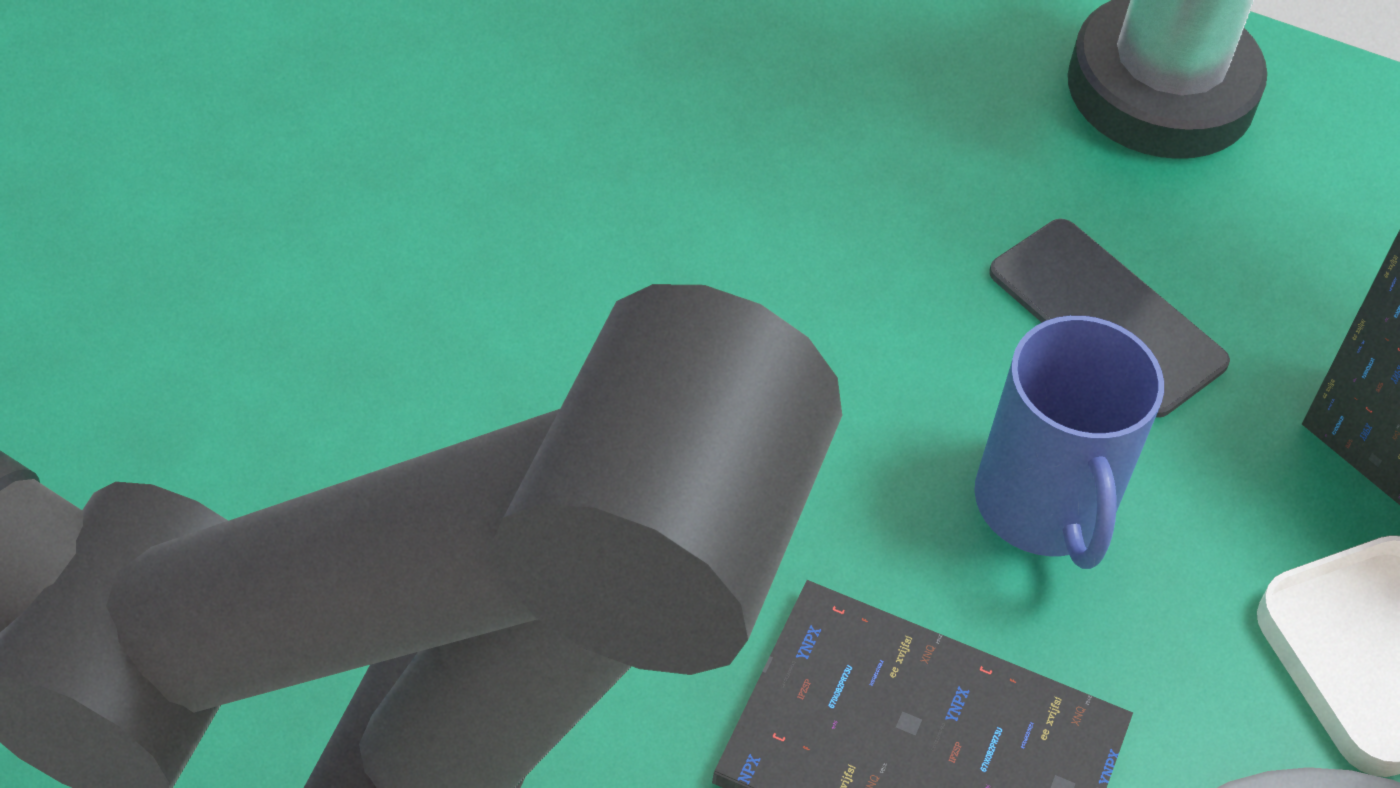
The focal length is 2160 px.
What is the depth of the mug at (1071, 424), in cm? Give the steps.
Real size ≈ 13.6 cm
Edges: (1029, 551), (1106, 321)
Size in the image = √((1106 - 1029)² + (551 - 321)²) = 243 px
Distance = focal length × real size / size in the image = 2160 × 13.6 / 243 = 120.9 cm
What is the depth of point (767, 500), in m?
0.669
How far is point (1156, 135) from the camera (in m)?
1.366
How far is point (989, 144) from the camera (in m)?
1.381
